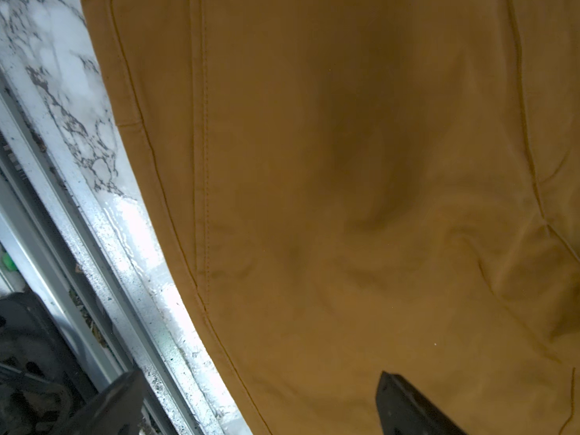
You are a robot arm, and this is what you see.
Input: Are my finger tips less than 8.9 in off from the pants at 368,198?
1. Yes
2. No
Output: 1
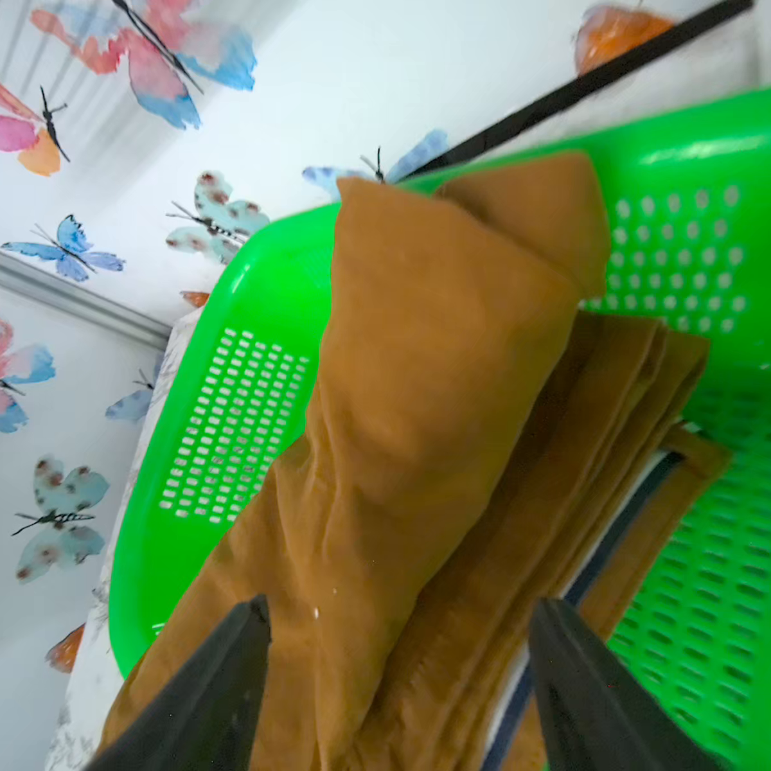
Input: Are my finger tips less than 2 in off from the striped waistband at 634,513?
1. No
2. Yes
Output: 1
